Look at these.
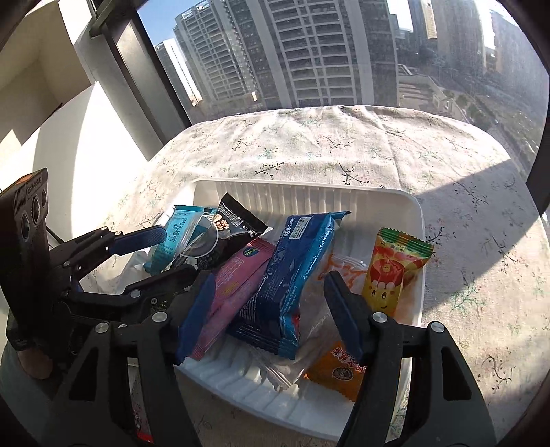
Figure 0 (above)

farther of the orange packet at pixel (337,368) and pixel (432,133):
Pixel (432,133)
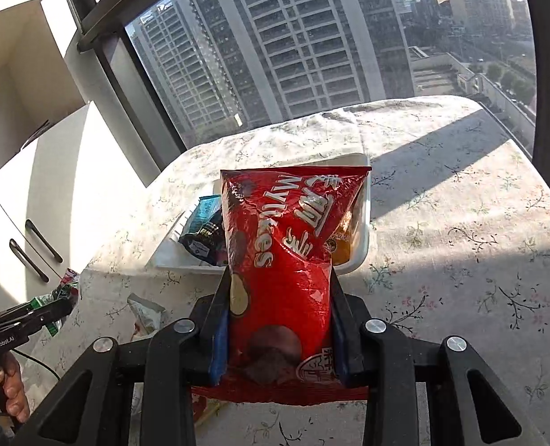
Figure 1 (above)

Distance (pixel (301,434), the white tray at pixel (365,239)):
178mm
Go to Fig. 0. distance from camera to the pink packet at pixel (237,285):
162mm
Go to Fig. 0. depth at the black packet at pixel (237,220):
198mm
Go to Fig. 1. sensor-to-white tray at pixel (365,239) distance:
246mm
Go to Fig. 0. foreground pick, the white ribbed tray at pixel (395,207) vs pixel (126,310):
Pixel (126,310)
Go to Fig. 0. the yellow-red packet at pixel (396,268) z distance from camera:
116mm
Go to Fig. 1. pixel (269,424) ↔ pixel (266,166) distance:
420mm
